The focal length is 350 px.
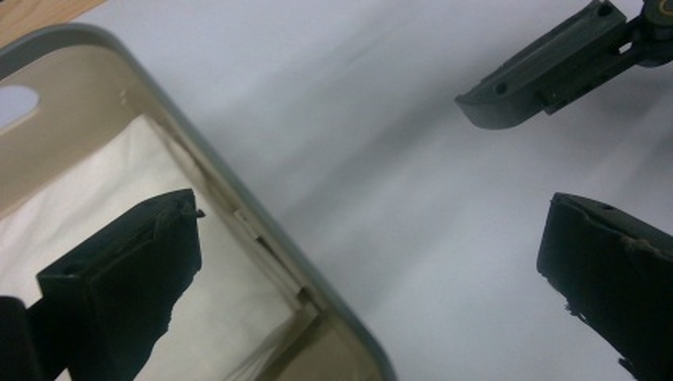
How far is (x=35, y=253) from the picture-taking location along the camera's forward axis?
197 mm

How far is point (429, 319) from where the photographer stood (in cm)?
21.6

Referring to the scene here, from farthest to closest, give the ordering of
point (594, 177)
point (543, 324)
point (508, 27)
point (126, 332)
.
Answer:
point (508, 27)
point (594, 177)
point (543, 324)
point (126, 332)

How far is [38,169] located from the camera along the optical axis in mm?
232

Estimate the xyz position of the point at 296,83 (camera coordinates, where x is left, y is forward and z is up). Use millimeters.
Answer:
(33, 278, 87)

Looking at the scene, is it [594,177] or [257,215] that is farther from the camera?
[594,177]

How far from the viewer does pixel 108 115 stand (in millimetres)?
237

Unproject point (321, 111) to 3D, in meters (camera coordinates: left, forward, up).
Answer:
(0.012, 0.269, 0.062)

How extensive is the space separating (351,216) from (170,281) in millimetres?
171

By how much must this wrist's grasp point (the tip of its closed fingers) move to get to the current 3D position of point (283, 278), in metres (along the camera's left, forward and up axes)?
(0.039, 0.074, -0.040)

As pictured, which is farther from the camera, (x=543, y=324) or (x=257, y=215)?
(x=543, y=324)

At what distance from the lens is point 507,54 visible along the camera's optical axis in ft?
0.945

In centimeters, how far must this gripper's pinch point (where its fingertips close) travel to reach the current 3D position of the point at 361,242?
12.3

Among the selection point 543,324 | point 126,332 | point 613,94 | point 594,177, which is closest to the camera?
point 126,332

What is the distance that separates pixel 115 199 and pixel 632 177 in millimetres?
353

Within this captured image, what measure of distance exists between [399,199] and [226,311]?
0.133m

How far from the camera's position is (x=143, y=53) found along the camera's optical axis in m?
0.289

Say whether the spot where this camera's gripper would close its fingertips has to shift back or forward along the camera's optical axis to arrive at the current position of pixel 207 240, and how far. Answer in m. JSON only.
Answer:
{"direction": "forward", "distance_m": 0.082}

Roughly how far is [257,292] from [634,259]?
16.3cm

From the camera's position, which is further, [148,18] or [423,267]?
[148,18]

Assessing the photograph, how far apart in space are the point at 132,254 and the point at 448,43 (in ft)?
0.980

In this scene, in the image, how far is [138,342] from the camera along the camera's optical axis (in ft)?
0.214

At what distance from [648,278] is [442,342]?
17.0 cm

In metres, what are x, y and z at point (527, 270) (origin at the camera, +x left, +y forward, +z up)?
(-0.127, 0.227, -0.053)

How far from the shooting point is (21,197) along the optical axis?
0.236 metres

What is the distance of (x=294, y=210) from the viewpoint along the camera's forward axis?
24.1 cm

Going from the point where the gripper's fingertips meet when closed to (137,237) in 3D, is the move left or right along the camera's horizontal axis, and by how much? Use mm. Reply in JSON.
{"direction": "left", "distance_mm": 48}
